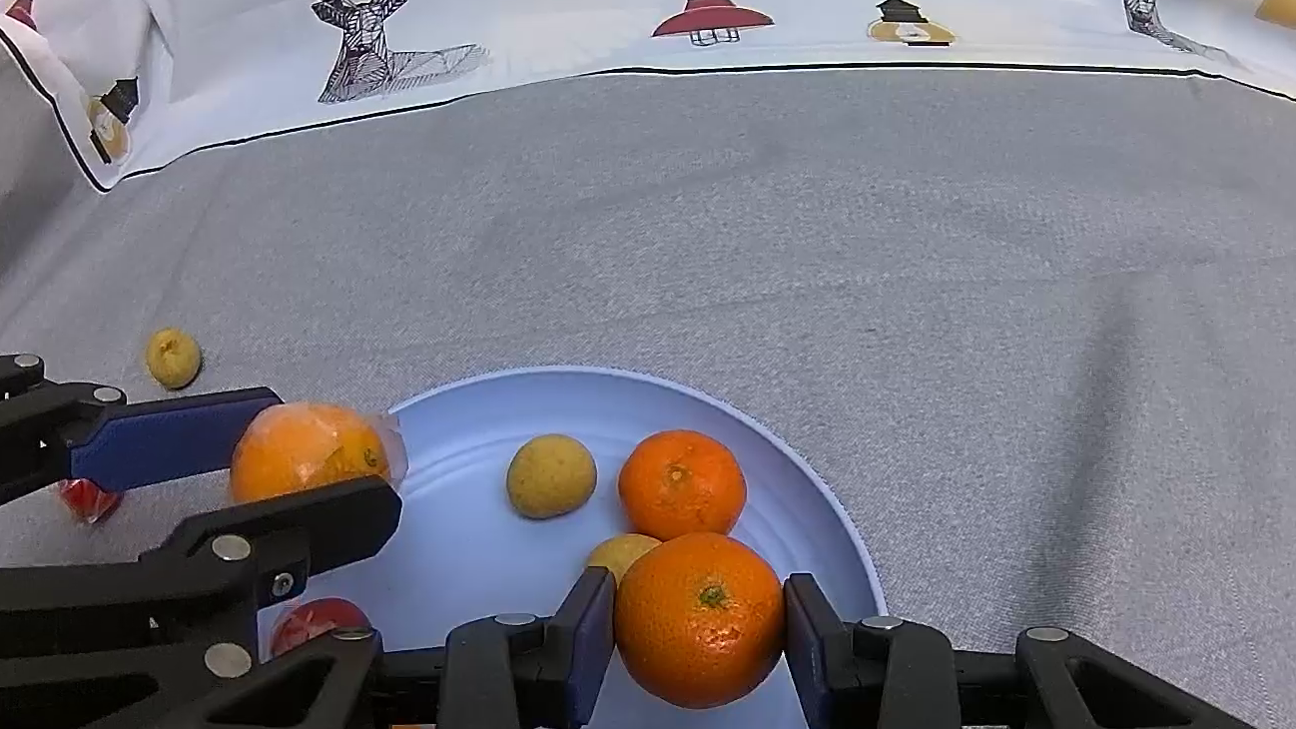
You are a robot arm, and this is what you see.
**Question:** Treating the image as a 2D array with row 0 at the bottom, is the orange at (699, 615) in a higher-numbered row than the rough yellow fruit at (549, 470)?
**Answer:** no

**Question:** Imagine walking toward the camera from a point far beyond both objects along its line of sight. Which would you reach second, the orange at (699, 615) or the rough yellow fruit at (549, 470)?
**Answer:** the orange

